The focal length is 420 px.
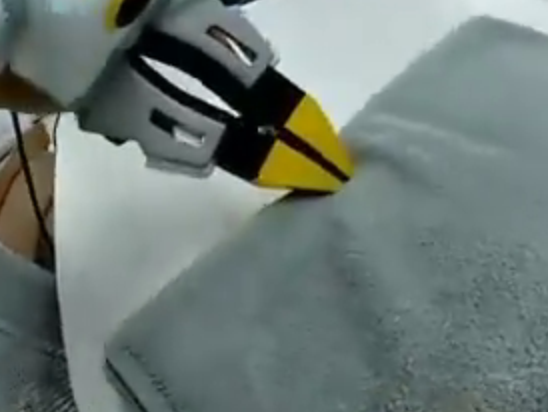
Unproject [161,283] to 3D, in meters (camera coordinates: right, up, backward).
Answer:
(-0.061, -0.038, -0.215)

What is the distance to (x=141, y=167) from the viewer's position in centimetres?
32.8

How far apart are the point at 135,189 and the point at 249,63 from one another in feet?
0.499

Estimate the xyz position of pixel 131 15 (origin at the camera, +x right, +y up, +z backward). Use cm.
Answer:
(-5.4, 6.5, -13.1)

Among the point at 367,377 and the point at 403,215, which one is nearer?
the point at 367,377

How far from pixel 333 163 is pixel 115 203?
0.180 metres

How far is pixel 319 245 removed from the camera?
17.6 cm

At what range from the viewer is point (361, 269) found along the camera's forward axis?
15.7 cm

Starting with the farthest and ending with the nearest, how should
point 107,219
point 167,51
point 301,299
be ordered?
point 107,219 > point 167,51 > point 301,299

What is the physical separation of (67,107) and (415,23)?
0.359 m

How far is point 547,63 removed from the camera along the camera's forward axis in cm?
23.6

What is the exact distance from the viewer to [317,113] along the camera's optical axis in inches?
7.79

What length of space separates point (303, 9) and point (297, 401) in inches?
21.58

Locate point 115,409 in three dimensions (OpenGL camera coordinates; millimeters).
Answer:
(-79, -85, -167)

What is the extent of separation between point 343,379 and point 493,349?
5.0cm

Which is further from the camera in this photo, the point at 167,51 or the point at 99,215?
the point at 99,215

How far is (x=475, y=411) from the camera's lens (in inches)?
4.02

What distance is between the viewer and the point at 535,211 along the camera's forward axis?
0.485 ft

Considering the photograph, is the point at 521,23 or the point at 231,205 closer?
the point at 231,205

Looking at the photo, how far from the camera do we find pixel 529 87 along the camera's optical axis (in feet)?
0.718

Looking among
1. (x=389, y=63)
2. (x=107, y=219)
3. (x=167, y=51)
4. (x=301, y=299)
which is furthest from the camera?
(x=389, y=63)

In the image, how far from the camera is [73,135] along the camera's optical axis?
484 mm

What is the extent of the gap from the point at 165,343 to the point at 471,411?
11.9cm
